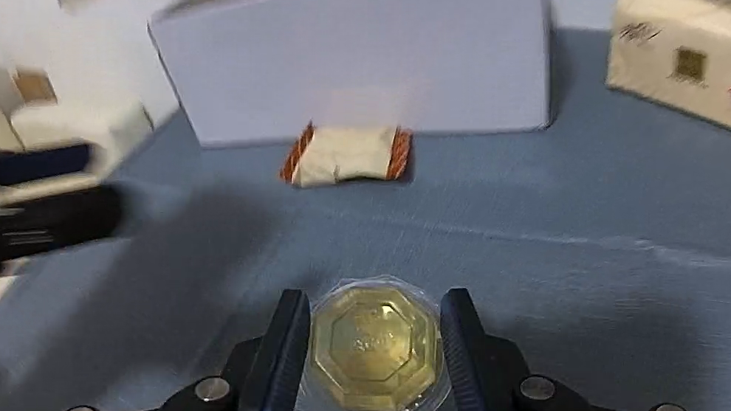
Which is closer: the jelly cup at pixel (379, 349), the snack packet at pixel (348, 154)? Looking at the jelly cup at pixel (379, 349) and the snack packet at pixel (348, 154), what sits nearer the lens is the jelly cup.
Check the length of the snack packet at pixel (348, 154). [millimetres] At its longest, the snack packet at pixel (348, 154) measures roughly 85 millimetres.
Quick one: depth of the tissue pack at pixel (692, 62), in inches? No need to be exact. From where the picture was taken, the tissue pack at pixel (692, 62) is about 10 inches away.
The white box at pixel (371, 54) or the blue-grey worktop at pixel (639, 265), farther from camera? Of the two, the white box at pixel (371, 54) and the blue-grey worktop at pixel (639, 265), the farther is the white box.
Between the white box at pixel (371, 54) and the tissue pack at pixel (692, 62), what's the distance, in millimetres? Straight-line distance, the white box at pixel (371, 54) to the tissue pack at pixel (692, 62): 227 millimetres.
